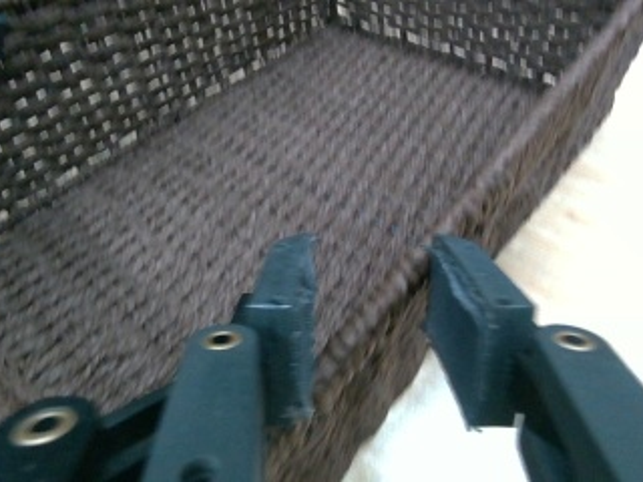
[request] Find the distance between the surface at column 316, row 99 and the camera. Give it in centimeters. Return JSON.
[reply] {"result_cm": 32.7}
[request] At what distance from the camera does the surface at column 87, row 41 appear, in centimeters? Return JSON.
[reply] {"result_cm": 26.4}
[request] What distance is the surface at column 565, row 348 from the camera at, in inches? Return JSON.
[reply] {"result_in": 2.5}
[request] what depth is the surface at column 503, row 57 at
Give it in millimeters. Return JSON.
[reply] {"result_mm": 316}
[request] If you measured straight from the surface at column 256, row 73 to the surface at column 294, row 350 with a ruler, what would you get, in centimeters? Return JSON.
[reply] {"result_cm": 33.1}
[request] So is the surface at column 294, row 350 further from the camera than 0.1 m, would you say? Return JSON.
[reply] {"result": false}
